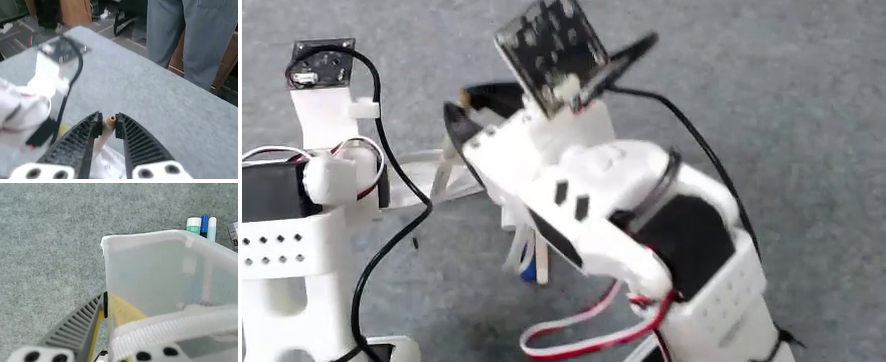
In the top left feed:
[request] Distance between the surface at (167,29) and the surface at (116,33) please
Report lengths in cm. Number only.
[reply] 121.3
[request] So which is further, the surface at (64,27) or the surface at (231,95)?
[reply] surface at (64,27)
[request] What distance is the surface at (207,23) from the camera at? Report lengths in cm. Number only.
[reply] 56.2
[request] Which is further off, the surface at (67,155) or the surface at (116,33)?
[reply] surface at (116,33)
[request] Which is further off, the surface at (228,10) or the surface at (167,29)?
[reply] surface at (167,29)
